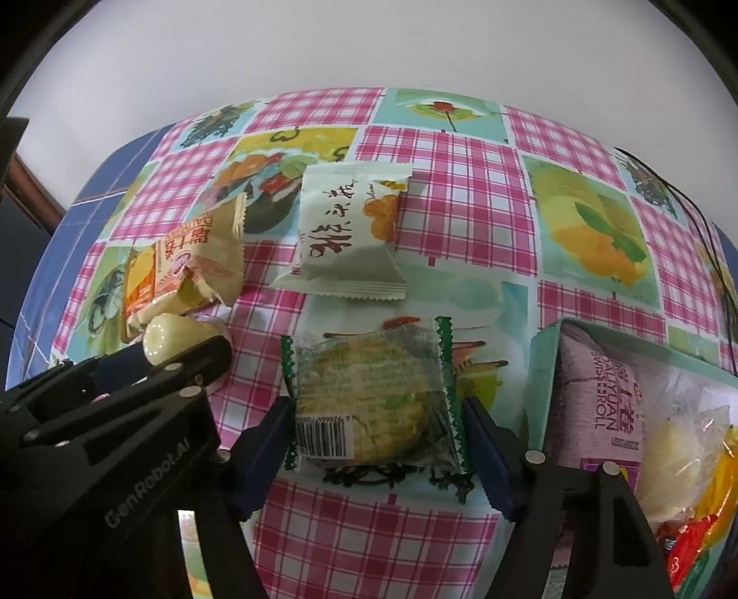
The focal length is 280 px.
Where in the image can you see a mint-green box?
(545, 360)

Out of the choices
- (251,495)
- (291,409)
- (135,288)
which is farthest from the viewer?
(135,288)

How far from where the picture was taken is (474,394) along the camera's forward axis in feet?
0.404

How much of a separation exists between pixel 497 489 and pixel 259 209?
0.642 feet

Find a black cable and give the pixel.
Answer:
(706, 240)

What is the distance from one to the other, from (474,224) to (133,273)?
21.3cm

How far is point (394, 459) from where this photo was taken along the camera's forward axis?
0.323 ft

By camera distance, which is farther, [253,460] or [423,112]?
[423,112]

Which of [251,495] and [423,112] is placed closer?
[251,495]

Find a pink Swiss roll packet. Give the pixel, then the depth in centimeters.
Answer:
[595, 395], 8.1 centimeters

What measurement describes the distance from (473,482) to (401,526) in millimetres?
38

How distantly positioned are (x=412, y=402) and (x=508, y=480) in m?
0.045

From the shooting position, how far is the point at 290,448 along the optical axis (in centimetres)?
10.3

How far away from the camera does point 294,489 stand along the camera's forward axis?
4.40 inches

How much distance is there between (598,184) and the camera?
162 mm

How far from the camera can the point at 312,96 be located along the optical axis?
0.716 feet

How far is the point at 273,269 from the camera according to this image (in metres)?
0.152

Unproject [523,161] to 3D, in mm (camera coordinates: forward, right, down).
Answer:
(170, 115, -126)

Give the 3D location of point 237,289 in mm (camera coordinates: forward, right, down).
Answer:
(136, -72, -19)

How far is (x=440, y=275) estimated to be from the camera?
0.469ft
